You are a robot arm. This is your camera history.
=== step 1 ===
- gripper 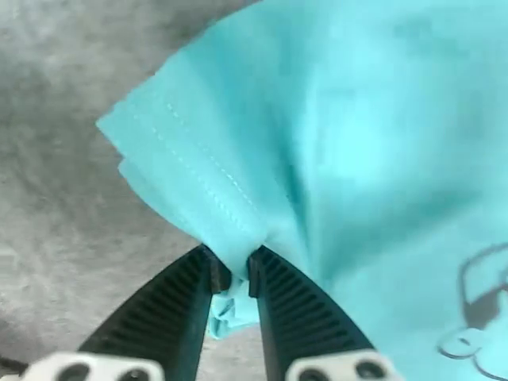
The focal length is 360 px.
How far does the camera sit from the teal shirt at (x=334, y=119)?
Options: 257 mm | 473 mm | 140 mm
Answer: 140 mm
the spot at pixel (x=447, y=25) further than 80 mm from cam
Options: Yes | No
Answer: Yes
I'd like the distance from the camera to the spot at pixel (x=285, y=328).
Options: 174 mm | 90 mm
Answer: 90 mm
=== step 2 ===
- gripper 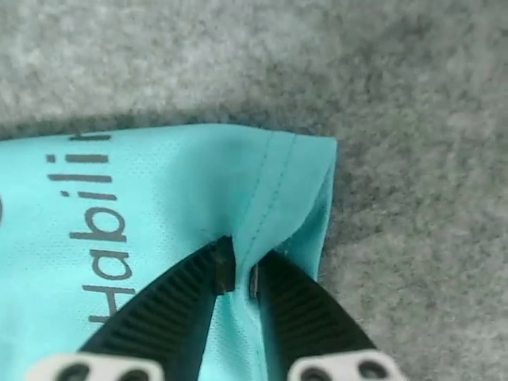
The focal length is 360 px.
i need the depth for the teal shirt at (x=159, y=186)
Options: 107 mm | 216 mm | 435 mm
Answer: 107 mm
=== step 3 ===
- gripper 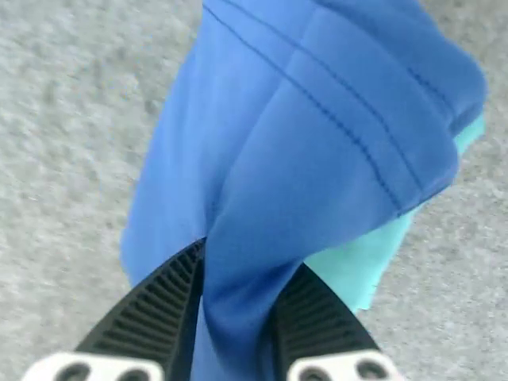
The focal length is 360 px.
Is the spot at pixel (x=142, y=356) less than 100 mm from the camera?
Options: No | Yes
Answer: Yes
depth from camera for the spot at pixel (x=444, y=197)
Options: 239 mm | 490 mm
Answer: 239 mm
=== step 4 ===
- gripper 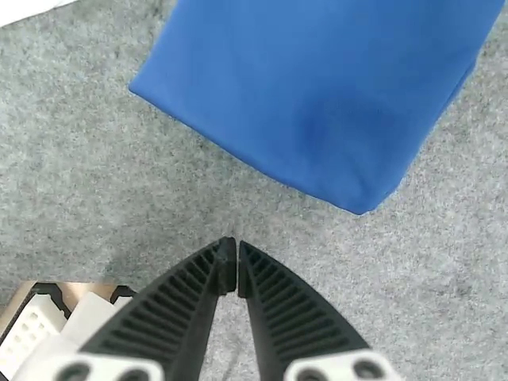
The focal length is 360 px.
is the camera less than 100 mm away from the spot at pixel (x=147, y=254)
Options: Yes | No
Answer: No
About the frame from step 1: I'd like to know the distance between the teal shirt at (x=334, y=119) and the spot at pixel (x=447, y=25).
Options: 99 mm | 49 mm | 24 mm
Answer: 49 mm
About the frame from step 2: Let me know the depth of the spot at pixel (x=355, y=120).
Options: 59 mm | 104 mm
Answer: 104 mm
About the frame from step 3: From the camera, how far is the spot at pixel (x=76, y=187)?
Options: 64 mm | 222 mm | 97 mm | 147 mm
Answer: 222 mm
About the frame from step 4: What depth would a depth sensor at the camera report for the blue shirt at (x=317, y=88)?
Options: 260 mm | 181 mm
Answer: 181 mm
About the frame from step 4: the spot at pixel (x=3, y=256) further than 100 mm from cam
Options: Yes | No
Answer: Yes
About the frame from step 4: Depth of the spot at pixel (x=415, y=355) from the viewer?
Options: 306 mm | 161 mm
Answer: 306 mm
